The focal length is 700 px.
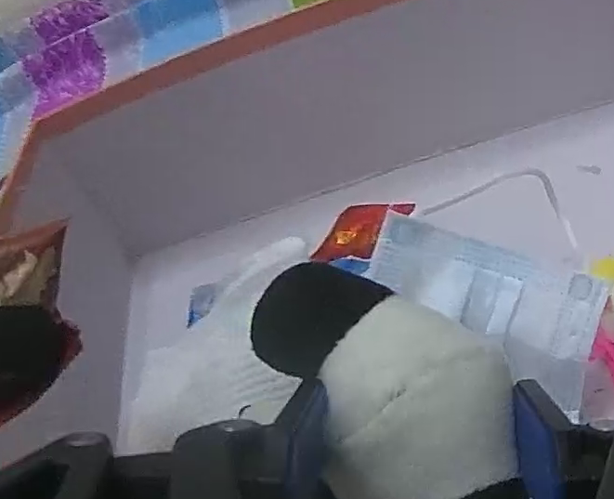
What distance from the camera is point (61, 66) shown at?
2.063ft

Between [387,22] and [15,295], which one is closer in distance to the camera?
[15,295]

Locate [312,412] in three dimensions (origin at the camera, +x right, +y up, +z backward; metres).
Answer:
(0.001, -0.030, -0.127)

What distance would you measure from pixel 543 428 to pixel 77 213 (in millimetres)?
320

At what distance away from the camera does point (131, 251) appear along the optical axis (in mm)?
427

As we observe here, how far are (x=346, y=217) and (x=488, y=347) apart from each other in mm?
241

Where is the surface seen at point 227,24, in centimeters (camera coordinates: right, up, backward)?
(-7.3, 19.4, -57.8)

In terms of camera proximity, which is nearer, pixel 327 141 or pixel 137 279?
pixel 327 141

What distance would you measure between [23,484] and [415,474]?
0.077 metres

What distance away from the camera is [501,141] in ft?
1.245

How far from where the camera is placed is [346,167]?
0.395 meters

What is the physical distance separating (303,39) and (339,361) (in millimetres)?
235

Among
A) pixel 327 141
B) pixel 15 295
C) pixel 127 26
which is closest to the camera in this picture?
pixel 15 295

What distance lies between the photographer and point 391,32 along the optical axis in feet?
1.109

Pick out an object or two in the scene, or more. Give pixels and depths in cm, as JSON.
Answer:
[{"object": "panda plush", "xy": [404, 392], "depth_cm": 13.5}]

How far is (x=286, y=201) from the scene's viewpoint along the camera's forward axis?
1.341 feet

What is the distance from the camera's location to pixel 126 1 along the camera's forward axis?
62.4 centimetres

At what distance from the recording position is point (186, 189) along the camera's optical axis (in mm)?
398
